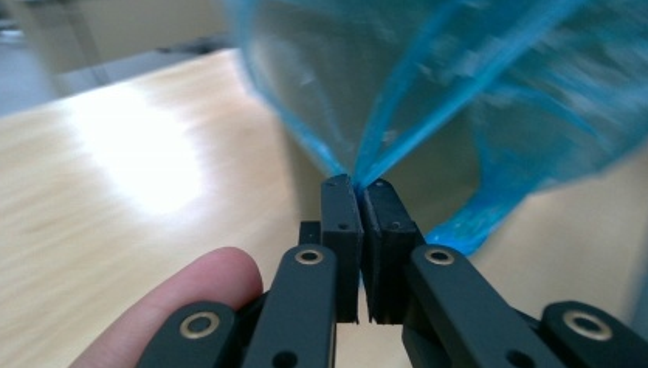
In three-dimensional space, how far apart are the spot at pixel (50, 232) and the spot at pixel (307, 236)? 28.1cm
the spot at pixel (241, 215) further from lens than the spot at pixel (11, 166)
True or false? false
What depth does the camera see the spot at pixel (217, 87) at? 46.9cm
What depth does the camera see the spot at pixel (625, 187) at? 30.2cm
